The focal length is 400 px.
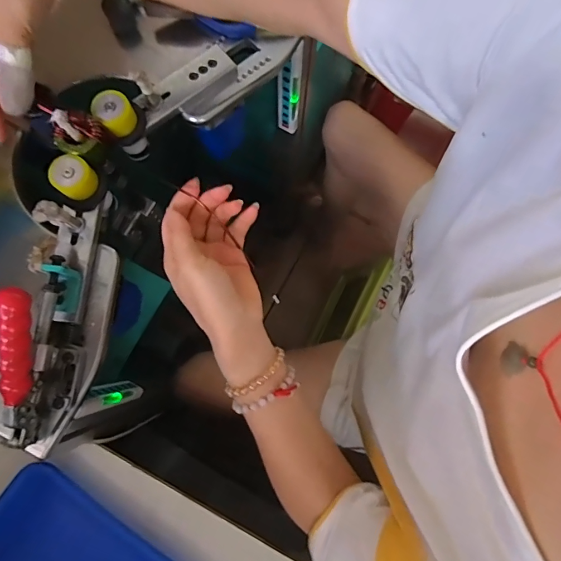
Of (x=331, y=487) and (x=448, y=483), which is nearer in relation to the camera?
(x=448, y=483)

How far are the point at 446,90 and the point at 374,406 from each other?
0.28 meters

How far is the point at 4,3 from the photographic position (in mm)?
300

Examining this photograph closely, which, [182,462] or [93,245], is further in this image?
[182,462]

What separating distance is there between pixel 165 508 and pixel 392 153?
0.63 meters

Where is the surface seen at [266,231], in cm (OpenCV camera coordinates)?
(-3.8, -13.9, 113.6)

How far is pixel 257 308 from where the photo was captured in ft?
1.13

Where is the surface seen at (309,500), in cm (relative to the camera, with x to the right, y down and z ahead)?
(2.6, 19.4, 35.6)

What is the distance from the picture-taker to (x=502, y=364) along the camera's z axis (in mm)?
234

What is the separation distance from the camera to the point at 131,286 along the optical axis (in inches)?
19.55

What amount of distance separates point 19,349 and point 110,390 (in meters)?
0.19

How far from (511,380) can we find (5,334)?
1.119ft

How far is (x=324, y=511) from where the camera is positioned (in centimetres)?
35.3

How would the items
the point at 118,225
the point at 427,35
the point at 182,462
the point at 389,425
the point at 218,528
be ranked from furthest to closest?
the point at 182,462
the point at 118,225
the point at 218,528
the point at 389,425
the point at 427,35

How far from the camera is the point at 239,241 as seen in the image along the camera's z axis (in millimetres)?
381

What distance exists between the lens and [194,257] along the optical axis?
325 mm

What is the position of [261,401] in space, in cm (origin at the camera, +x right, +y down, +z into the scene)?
(-1.6, 10.3, 34.3)

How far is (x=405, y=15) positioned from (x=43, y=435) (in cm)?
43.5

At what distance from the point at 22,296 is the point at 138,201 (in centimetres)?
27.8

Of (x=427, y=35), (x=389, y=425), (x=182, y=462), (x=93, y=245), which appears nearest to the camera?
(x=427, y=35)

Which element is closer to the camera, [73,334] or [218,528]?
[73,334]

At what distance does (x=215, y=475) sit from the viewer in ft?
3.05

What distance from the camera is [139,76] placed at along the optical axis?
372 millimetres
